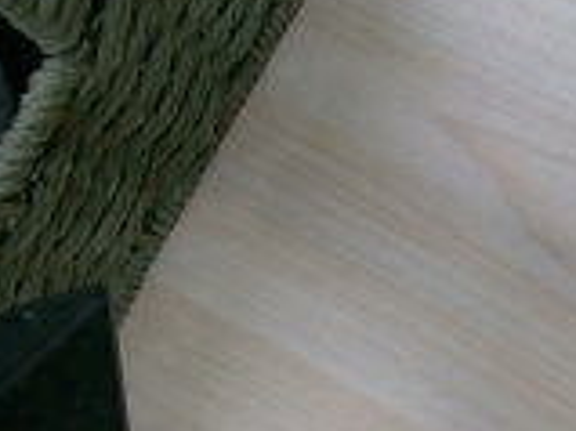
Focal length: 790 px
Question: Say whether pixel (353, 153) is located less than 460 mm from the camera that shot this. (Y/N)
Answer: Y

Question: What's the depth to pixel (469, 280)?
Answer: 19.0 cm

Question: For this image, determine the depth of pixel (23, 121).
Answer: 14.6 cm

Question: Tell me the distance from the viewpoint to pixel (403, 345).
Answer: 19.2 cm

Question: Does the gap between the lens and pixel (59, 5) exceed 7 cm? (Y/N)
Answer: Y

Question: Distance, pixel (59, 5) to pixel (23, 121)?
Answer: 2.1 cm

